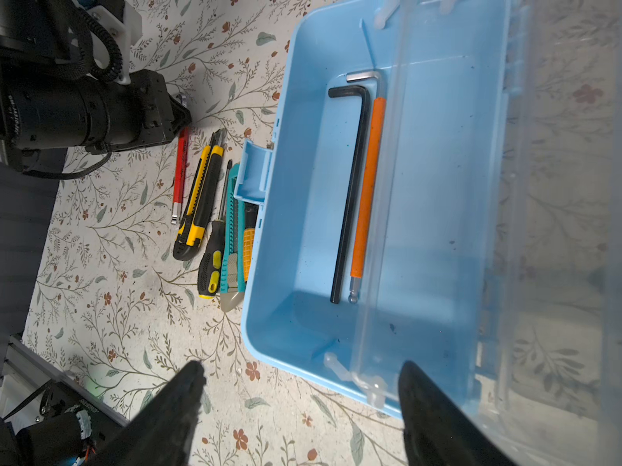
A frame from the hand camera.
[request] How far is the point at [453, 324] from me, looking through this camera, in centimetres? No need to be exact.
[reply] The distance from the camera to the point at [453, 324] is 21 centimetres.
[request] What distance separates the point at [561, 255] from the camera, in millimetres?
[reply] The point at [561, 255] lies at roughly 188 millimetres from the camera.
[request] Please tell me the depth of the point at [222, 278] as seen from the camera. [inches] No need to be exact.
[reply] The point at [222, 278] lies at roughly 11 inches from the camera.
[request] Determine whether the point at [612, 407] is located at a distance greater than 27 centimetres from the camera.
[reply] No
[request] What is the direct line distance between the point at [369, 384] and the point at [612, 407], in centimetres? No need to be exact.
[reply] The Euclidean distance from the point at [369, 384] to the point at [612, 407] measures 16 centimetres.
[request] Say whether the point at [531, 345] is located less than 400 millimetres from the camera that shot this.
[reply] Yes
